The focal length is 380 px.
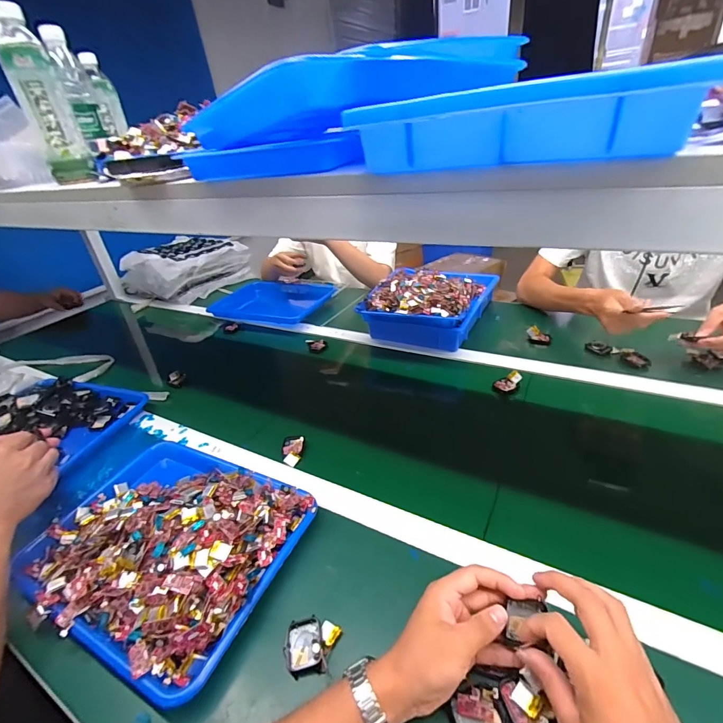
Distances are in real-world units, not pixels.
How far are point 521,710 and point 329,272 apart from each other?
1.192 metres

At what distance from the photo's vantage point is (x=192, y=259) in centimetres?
120.0

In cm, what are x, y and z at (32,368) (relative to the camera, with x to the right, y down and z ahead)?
(-82.6, 1.5, 95.6)

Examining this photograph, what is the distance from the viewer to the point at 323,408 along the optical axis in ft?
4.585

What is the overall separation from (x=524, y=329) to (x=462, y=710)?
72.6 cm

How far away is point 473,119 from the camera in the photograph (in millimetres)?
238

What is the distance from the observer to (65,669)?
1.331 feet

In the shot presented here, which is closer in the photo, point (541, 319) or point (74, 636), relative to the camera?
point (74, 636)

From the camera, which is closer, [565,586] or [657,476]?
[565,586]

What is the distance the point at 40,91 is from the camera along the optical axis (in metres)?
0.520

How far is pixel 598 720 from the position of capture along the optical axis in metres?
0.258

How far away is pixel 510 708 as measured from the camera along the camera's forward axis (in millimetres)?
334

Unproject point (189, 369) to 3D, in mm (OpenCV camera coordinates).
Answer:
(-593, 26, 1316)

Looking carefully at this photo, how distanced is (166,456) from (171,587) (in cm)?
27.0

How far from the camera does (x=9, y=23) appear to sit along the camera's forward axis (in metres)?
0.494

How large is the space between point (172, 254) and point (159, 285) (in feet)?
0.373

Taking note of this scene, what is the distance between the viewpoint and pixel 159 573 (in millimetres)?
421

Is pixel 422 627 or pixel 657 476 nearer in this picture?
pixel 422 627

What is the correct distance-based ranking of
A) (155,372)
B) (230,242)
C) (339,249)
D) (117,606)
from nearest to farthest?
(117,606) < (339,249) < (230,242) < (155,372)

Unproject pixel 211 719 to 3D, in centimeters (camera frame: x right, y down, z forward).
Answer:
(-14.0, 33.3, 36.0)

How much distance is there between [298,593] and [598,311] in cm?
70.5

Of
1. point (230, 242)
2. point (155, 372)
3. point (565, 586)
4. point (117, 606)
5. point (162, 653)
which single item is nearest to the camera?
point (565, 586)

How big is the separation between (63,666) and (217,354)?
987 mm
